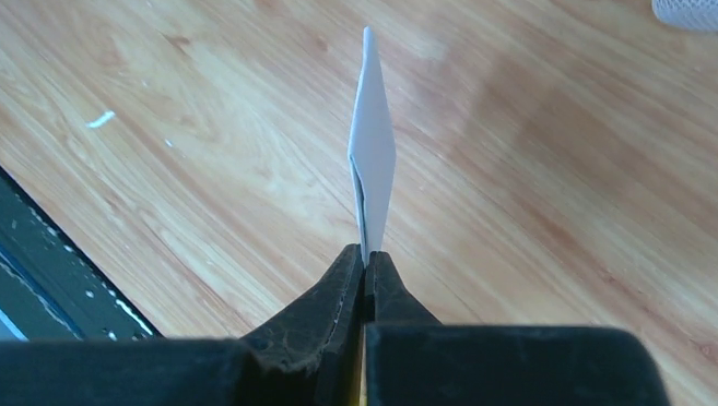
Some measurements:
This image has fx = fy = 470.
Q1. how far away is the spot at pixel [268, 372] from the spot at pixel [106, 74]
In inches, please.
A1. 15.0

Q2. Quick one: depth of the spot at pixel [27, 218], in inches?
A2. 17.0

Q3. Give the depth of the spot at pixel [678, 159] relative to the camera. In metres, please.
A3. 0.212

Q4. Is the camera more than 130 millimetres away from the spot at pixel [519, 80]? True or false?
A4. True.

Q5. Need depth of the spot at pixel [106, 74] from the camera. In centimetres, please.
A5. 36.1

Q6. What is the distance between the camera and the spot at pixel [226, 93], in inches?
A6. 12.5

